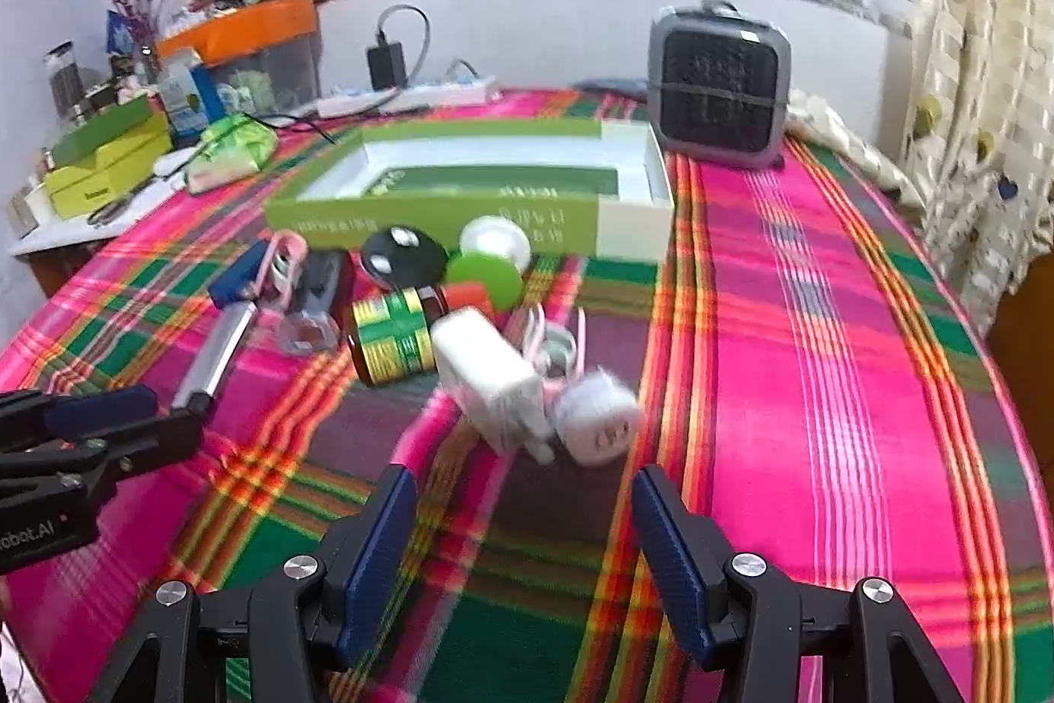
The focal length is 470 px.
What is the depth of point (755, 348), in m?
0.186
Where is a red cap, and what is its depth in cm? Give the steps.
Pixel: (462, 295)
Endpoints: (438, 289), (491, 303)
Size in pixels = sqrt((491 - 438)^2 + (303 - 289)^2) = 55 px
True size: about 2.1 cm
Depth = focal length * true size / size in pixels = 470 * 2.1 / 55 = 17.9 cm
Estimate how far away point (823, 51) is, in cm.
50.3
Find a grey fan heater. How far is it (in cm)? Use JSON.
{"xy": [718, 66], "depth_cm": 28.3}
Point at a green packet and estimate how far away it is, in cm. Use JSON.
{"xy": [239, 145], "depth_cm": 38.4}
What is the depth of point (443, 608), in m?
0.117
